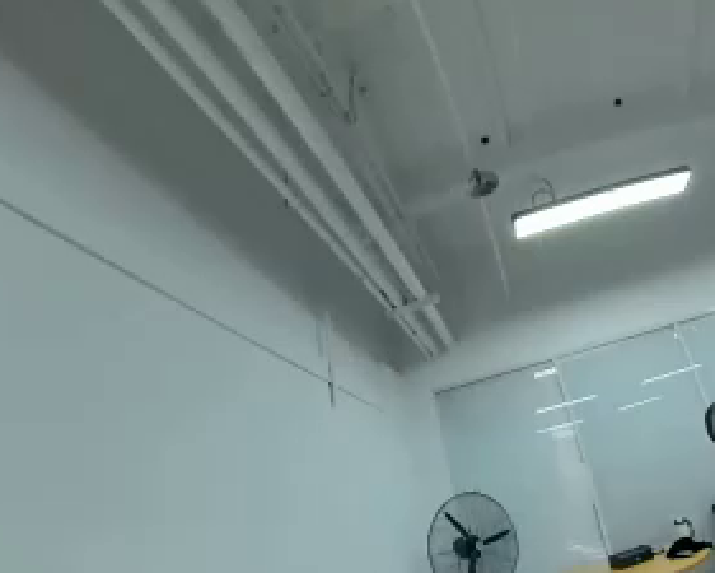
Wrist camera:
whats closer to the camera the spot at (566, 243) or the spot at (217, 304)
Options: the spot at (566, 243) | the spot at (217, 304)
the spot at (217, 304)
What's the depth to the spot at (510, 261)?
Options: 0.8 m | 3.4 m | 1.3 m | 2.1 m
3.4 m
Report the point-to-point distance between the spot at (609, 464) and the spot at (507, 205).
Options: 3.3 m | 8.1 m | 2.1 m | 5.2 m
2.1 m
